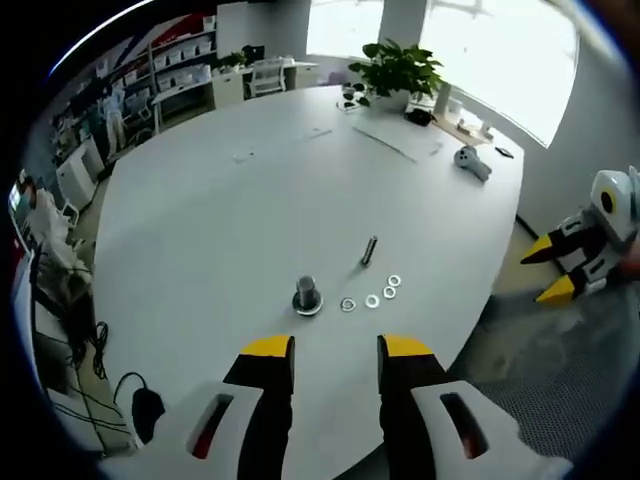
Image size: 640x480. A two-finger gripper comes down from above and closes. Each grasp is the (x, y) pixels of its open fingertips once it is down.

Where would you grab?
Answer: [[306, 273], [306, 319]]

